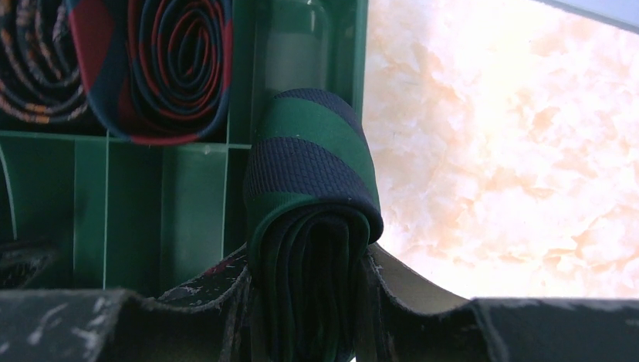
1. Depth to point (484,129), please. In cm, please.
The depth is 24.1 cm.
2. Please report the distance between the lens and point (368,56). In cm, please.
That's 23.5 cm.
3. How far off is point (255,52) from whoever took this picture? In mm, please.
The camera is 224 mm from point (255,52).
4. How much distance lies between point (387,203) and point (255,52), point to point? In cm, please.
Estimated: 13.9 cm.
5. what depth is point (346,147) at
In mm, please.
About 111 mm from the camera.
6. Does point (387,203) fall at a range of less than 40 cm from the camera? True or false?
true
